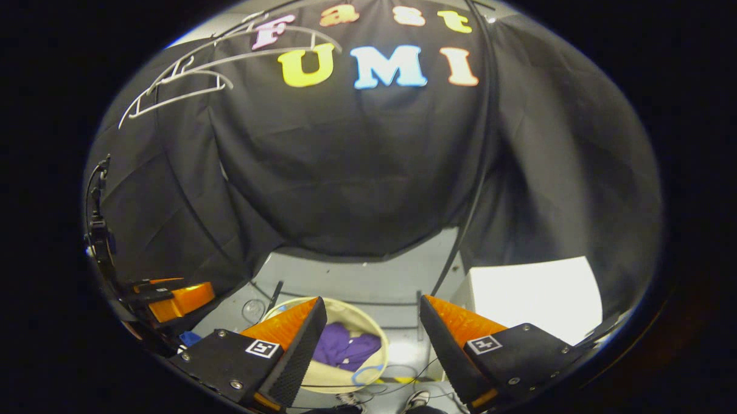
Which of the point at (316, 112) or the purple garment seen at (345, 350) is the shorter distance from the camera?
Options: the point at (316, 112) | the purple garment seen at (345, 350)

the purple garment seen at (345, 350)

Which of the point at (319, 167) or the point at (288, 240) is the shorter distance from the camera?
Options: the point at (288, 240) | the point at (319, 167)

the point at (319, 167)

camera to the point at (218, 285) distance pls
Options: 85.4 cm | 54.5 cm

85.4 cm

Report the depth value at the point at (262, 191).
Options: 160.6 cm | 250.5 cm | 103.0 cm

103.0 cm

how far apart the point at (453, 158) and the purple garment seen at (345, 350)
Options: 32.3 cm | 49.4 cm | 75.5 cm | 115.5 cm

115.5 cm

